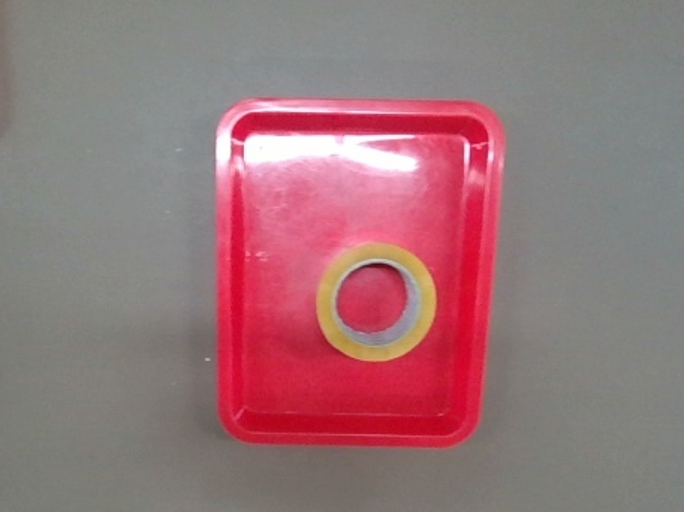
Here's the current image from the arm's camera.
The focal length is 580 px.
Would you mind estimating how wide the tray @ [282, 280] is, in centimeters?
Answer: The tray @ [282, 280]: about 26.3 cm.
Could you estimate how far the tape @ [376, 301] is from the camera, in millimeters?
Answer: 588 mm.
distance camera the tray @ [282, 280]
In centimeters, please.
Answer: That's 58.5 cm.
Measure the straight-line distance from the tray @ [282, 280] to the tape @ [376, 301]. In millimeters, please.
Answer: About 98 mm apart.
